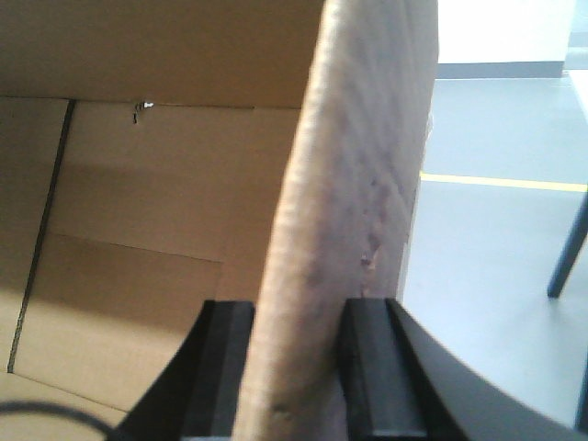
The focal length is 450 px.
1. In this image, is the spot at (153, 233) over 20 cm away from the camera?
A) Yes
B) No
A
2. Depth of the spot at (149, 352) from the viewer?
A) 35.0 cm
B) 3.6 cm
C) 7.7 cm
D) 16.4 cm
A
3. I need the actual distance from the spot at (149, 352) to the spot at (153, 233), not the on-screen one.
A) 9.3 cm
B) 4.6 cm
A
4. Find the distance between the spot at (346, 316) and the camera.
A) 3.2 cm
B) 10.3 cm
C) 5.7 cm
B
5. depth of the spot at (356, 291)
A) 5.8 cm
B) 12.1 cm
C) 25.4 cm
B
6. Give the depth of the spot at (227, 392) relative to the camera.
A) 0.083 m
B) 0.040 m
A
